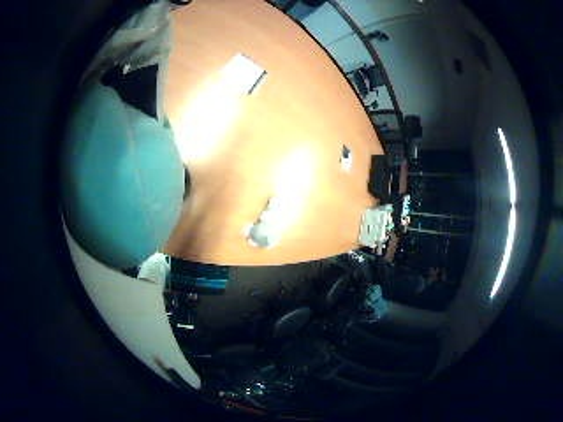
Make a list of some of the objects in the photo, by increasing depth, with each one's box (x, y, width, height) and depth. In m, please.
- small white card: [222, 53, 45, 42], 0.399 m
- black office chair: [368, 155, 24, 49], 1.116 m
- black office chair: [362, 65, 23, 26], 1.789 m

